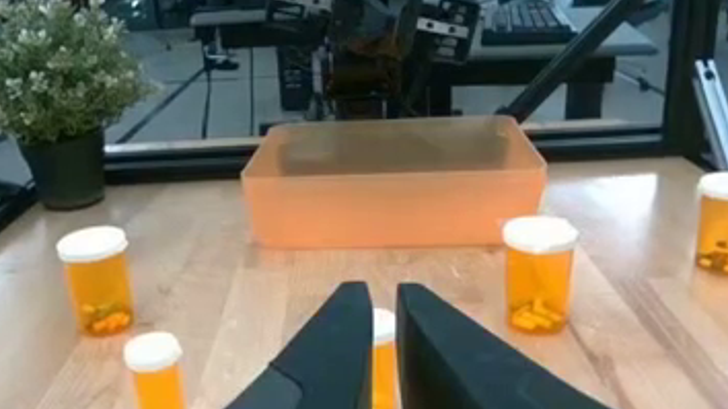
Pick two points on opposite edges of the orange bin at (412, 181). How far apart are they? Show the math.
True size ≈ 23.9 cm
Edge pixels: (243, 185), (545, 180)
Apparent size = √((545 - 243)² + (185 - 180)²) = 302 px
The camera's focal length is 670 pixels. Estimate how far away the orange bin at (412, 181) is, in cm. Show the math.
Depth = focal length × true size / apparent size = 670 × 23.9 / 302 = 53.0 cm
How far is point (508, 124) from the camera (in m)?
0.668
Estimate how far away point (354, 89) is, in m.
0.733
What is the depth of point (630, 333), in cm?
42.0
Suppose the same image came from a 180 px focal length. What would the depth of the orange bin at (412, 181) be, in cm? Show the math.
Depth = focal length × true size / apparent size = 180 × 23.9 / 302 = 14.2 cm
